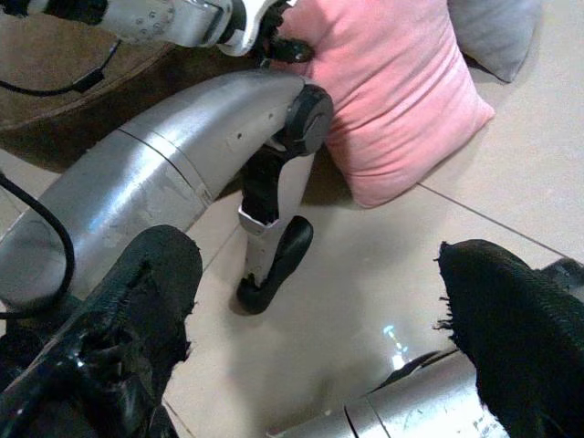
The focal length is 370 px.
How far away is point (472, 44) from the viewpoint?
2.088 feet

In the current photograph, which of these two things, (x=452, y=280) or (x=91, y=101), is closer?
(x=452, y=280)

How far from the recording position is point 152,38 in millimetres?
299

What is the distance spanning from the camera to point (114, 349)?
62mm

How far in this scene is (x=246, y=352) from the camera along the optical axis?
0.647 m

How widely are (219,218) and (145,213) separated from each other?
48.4cm

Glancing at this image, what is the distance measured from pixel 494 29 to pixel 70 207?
0.656m

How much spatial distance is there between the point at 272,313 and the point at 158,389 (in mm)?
596

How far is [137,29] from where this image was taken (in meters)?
0.282

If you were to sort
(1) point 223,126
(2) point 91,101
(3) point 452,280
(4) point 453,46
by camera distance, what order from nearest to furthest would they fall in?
(3) point 452,280, (1) point 223,126, (2) point 91,101, (4) point 453,46

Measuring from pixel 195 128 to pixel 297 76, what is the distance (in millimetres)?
172

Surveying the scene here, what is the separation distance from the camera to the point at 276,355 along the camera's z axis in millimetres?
628

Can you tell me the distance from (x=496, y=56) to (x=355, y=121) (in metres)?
0.337

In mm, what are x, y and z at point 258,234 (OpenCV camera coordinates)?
(-52, 29, 578)

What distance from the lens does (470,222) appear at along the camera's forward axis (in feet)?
1.977

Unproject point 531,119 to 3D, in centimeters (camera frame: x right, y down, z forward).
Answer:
(40.7, -16.4, 62.6)

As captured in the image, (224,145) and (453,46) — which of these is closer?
(224,145)

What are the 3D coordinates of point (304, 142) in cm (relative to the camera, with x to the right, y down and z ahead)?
(1.4, -8.6, 43.2)

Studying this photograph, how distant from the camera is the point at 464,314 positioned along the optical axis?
0.294 feet

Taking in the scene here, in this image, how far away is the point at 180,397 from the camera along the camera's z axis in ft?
2.138

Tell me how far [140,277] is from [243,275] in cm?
63.1

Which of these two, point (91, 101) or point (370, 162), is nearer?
point (91, 101)

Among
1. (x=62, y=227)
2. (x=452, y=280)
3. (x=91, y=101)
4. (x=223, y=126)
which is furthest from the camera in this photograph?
(x=91, y=101)
